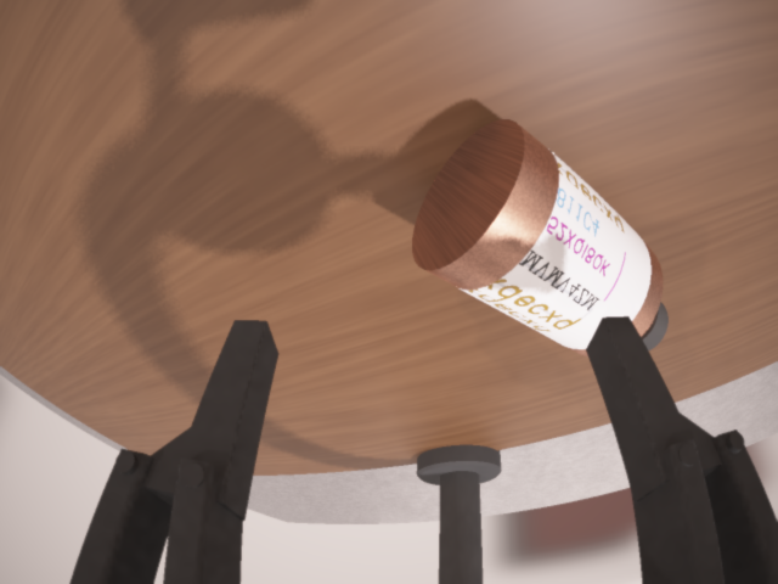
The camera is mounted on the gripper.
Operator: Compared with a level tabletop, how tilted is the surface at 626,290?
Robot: 36°
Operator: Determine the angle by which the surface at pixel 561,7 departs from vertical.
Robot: 90°
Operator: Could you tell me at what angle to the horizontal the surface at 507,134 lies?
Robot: 90°
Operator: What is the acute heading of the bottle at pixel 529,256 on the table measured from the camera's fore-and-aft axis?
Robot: 60°
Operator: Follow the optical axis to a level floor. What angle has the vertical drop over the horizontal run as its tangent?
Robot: 43°
